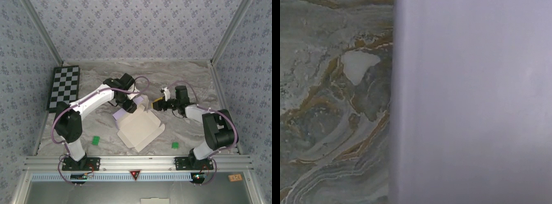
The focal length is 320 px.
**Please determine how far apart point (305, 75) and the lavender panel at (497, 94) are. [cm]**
approximately 15.6 cm

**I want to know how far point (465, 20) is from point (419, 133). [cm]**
approximately 2.3 cm

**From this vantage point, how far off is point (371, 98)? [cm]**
approximately 19.8 cm

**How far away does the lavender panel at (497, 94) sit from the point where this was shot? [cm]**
approximately 6.1 cm

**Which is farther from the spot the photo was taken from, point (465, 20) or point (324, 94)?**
point (324, 94)

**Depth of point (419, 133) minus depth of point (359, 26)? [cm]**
approximately -12.7 cm

